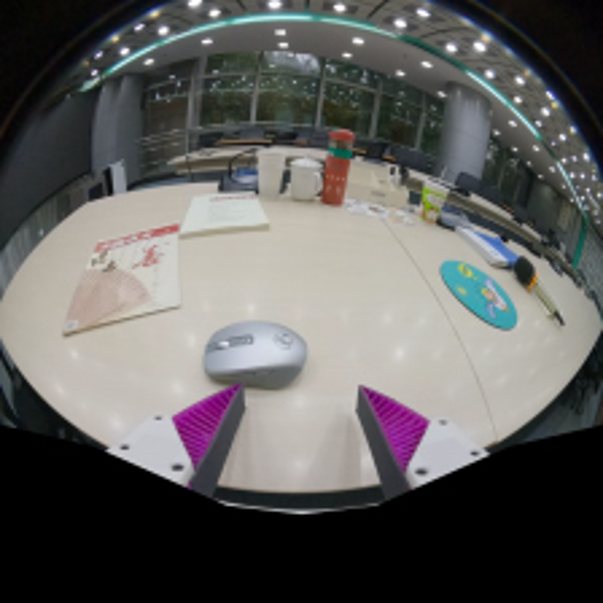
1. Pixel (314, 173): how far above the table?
Its height is 8.8 cm.
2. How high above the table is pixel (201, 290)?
Its height is 0.0 cm.
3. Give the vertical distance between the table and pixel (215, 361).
Its height is 2.5 cm.
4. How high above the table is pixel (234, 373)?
It's 2.3 cm up.
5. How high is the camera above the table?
The camera is at 20.2 cm.
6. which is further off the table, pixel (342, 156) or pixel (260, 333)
It's pixel (342, 156).
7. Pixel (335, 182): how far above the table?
Its height is 6.8 cm.
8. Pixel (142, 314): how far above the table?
It's 0.0 cm up.
